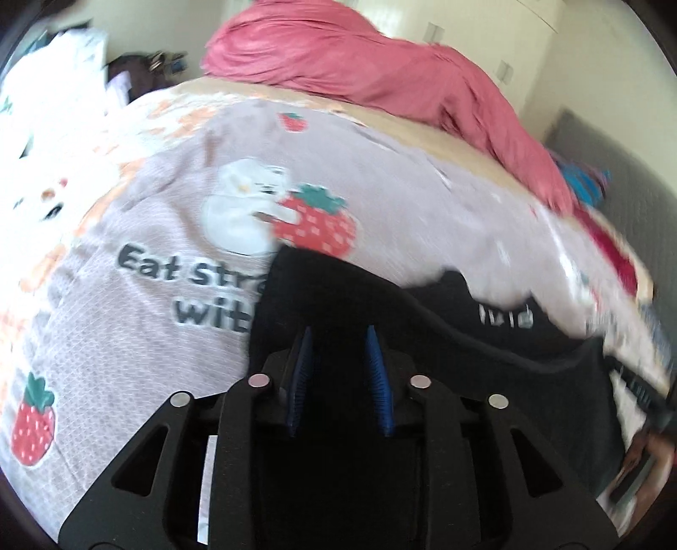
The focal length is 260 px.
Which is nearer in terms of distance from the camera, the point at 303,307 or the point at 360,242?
the point at 303,307

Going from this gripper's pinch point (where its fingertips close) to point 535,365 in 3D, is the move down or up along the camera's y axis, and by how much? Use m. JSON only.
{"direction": "down", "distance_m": 0.053}

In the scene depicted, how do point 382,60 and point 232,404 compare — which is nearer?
point 232,404

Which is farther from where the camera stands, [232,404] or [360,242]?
[360,242]

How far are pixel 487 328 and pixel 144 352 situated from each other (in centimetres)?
26.2

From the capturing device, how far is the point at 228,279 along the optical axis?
167 millimetres

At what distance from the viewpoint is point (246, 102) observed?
15.87 inches

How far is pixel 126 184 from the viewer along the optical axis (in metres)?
0.204

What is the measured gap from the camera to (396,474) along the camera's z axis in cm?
9.7

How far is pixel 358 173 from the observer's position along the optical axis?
328 millimetres

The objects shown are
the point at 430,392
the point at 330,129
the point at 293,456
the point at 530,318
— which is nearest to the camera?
the point at 430,392

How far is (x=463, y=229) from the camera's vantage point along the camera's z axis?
31.2 centimetres

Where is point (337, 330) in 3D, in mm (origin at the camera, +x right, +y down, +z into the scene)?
(-1, 34, 143)

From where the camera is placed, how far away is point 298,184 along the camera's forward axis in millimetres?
274

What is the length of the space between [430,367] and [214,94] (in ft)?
2.495

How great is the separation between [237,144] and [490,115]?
105.3 cm

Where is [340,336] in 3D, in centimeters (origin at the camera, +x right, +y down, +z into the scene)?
(0.1, 3.7, 14.1)

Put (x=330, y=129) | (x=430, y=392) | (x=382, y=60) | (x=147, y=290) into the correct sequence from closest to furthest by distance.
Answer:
(x=430, y=392) < (x=147, y=290) < (x=330, y=129) < (x=382, y=60)

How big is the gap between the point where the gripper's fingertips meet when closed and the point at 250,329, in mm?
54

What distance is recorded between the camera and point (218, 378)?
0.124 m

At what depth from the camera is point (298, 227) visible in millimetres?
230

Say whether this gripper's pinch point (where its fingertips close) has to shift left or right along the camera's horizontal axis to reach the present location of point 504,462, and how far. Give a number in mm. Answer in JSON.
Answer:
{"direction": "right", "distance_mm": 40}

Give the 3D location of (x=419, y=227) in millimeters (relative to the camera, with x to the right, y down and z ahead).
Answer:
(92, -48, 284)

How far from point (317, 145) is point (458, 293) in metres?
0.287

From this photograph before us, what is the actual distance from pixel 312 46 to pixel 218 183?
2.587ft

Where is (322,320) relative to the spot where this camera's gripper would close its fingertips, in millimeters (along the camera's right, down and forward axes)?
(-8, -6, 13)

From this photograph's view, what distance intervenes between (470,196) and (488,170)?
15.74 inches
